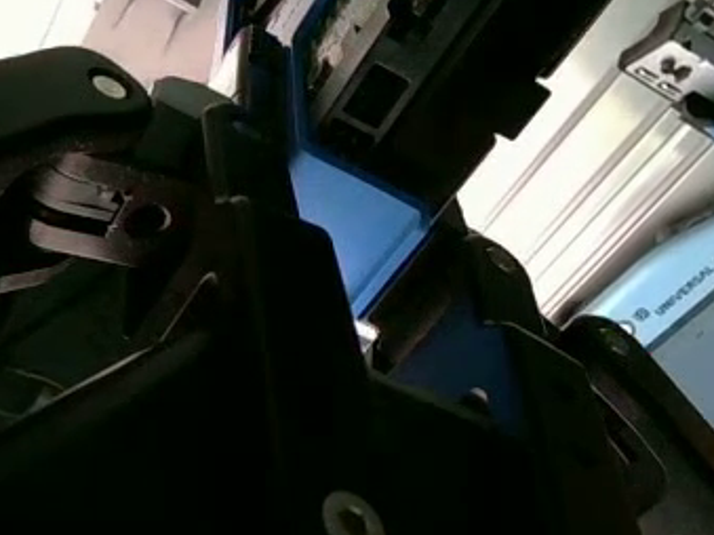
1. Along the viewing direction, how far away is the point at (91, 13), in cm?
About 45.2 cm from the camera.
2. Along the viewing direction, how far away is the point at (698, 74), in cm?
About 35.1 cm from the camera.
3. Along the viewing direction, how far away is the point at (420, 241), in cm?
About 13.8 cm from the camera.
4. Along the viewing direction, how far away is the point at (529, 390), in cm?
About 10.0 cm from the camera.
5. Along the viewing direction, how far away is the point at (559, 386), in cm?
About 10.3 cm from the camera.
